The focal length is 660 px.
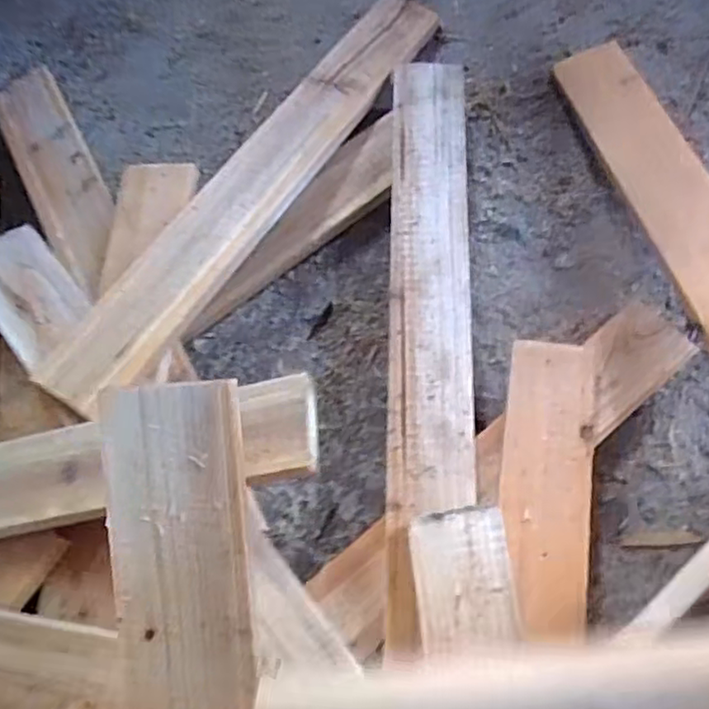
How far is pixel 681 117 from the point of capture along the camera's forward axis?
22.89 inches

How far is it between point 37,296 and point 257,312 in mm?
169

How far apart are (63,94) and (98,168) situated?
0.299 feet

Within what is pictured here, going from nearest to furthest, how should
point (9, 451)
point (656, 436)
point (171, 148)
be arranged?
point (9, 451) < point (656, 436) < point (171, 148)

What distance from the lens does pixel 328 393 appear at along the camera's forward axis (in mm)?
542

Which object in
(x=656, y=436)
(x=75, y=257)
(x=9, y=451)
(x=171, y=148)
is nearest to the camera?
(x=9, y=451)

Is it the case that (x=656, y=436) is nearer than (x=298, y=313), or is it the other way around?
(x=656, y=436)

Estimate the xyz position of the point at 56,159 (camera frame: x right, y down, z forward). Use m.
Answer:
(-0.268, -0.175, 0.600)

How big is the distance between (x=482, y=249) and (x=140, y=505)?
37.1 cm

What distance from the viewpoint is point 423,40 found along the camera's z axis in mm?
618

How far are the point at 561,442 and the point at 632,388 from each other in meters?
0.080

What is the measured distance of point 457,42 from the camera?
63.1 centimetres

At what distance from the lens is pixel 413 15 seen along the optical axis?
61.8cm

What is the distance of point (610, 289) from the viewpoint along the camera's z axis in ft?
1.794

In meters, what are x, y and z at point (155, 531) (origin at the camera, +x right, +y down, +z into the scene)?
(-0.091, 0.081, 0.308)

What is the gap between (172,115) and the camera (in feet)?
2.090

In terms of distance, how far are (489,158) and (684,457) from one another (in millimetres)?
306

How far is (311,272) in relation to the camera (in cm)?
58.1

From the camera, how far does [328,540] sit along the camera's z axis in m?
0.504

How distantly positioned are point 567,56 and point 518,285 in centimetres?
23.2

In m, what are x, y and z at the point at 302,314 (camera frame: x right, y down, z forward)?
(-0.044, -0.035, 0.565)

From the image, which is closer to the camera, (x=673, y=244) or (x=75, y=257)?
(x=673, y=244)

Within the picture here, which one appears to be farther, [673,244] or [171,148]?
[171,148]
